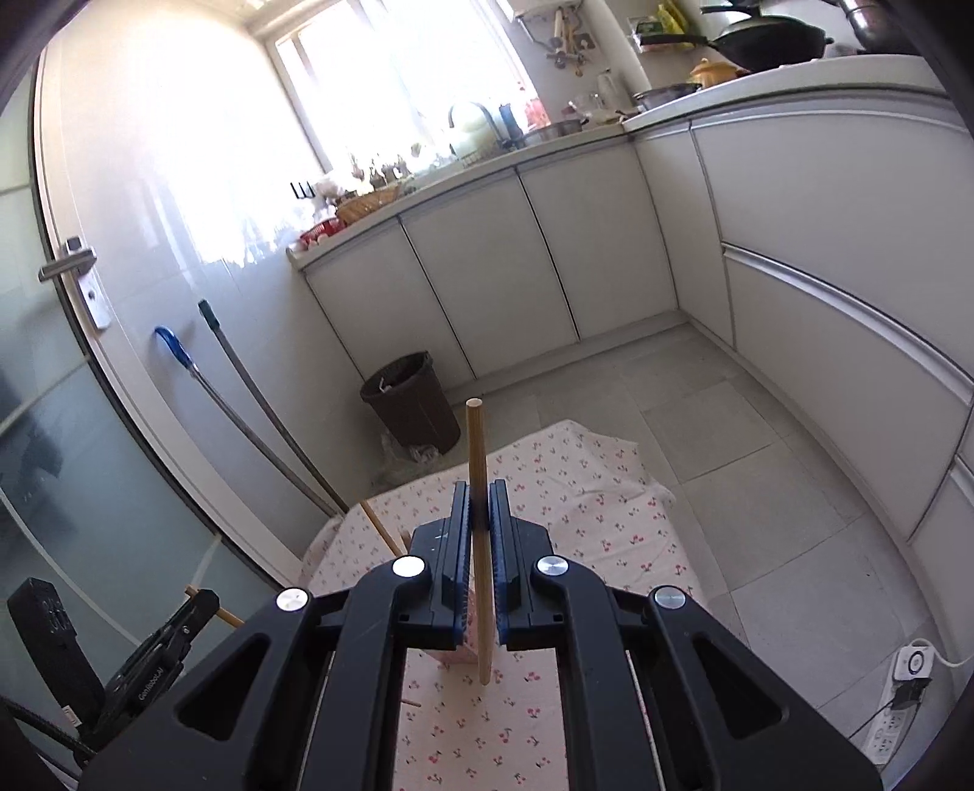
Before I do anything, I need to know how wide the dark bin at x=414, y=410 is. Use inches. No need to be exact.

8 in

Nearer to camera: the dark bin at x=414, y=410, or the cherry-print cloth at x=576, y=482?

the cherry-print cloth

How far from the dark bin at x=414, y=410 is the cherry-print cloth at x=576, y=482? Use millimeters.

684 mm

